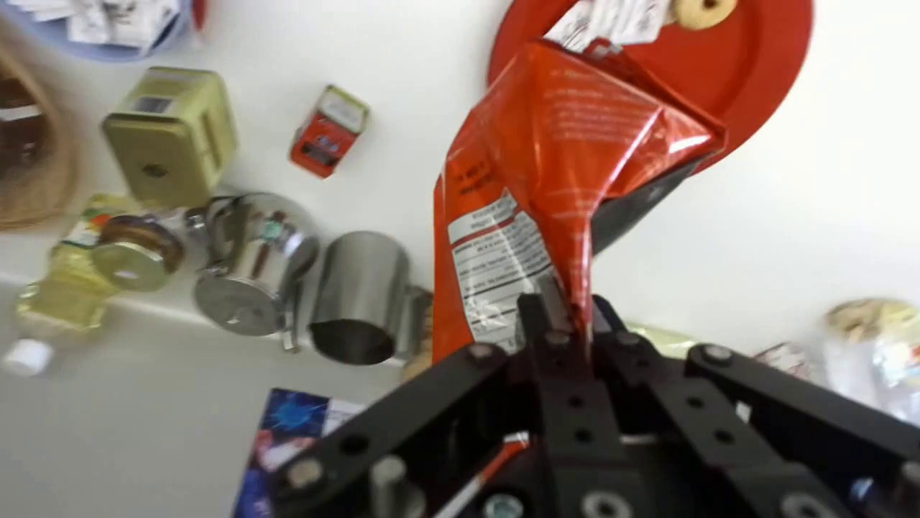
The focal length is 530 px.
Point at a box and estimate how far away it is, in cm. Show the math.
Pixel: (333, 126)
Edges: (304, 168), (353, 97)
Span in pixels = sqrt((353 - 304)^2 + (168 - 97)^2) = 86 px
Real span ≈ 8.1 cm
Distance = focal length * real span / span in pixels = 530 * 8.1 / 86 = 49.9 cm
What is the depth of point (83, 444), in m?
0.501
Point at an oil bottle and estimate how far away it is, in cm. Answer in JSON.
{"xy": [62, 301], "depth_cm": 56.8}
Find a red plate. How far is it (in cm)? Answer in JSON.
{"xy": [729, 65], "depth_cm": 45.8}
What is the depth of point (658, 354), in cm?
12.4
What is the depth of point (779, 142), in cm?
51.3
